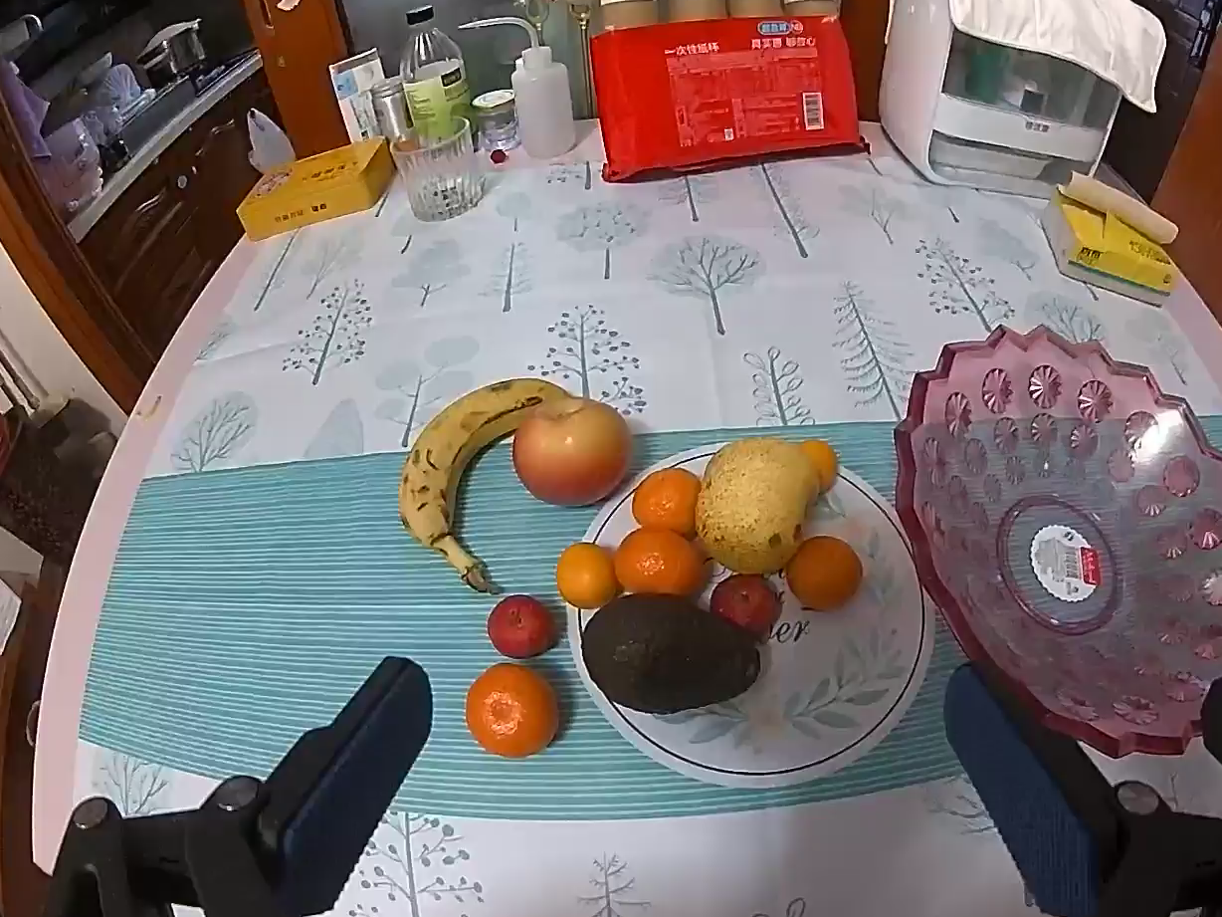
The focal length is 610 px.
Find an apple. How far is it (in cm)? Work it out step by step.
Position in the image: (571, 447)
Edges: (512, 451), (629, 451)
Span in the image = 629 - 512 = 117 px
Actual span ≈ 6.4 cm
Depth = focal length · actual span / span in the image = 610 · 6.4 / 117 = 33.4 cm
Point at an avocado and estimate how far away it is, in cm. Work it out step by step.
Position in the image: (660, 653)
Edges: (583, 653), (759, 653)
Span in the image = 759 - 583 = 176 px
Actual span ≈ 8.2 cm
Depth = focal length · actual span / span in the image = 610 · 8.2 / 176 = 28.4 cm
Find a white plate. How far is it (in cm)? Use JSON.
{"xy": [842, 676], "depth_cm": 30.3}
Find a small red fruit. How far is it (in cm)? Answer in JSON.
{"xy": [521, 626], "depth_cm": 29.2}
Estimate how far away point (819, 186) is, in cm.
55.7
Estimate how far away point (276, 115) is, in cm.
135.4
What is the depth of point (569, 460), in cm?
31.9
